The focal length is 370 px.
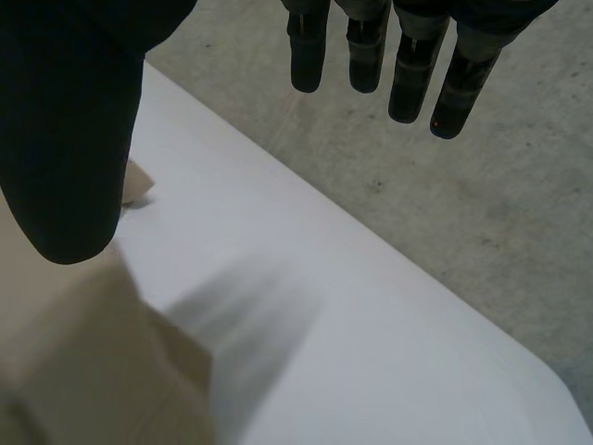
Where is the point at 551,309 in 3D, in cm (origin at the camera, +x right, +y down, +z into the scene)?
(42.7, 14.8, 59.7)

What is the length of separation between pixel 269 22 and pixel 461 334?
0.605 meters

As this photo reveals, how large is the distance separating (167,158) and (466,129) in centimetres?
46.1

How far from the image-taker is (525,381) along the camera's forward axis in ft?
1.666

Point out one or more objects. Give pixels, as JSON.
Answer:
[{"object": "shorts", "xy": [75, 371]}]

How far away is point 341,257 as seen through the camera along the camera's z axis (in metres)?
0.528

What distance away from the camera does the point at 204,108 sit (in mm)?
721

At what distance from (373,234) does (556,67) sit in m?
0.368

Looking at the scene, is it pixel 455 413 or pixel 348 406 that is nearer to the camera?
pixel 348 406

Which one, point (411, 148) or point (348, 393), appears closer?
point (348, 393)

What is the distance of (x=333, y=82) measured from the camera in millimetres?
636

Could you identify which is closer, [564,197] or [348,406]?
[348,406]

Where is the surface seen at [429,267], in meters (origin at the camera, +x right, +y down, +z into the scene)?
(0.244, 0.086, 0.652)

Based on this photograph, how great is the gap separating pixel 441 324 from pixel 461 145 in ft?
0.941

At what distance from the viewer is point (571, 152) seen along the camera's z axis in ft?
1.764

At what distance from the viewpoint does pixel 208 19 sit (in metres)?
0.688

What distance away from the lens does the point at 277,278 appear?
1.338 ft

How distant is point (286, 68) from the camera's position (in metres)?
0.659
